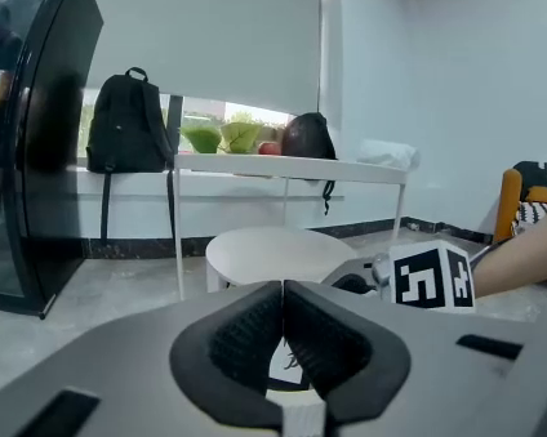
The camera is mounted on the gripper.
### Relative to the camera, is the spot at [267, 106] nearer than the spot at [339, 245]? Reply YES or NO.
NO

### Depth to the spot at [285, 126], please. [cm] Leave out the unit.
106.4

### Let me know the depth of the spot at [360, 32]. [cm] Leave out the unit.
97.7

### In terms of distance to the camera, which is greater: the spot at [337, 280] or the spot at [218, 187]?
spot at [218, 187]

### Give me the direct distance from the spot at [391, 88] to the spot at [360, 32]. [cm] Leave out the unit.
51.4

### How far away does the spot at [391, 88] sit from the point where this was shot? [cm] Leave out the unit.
121.1

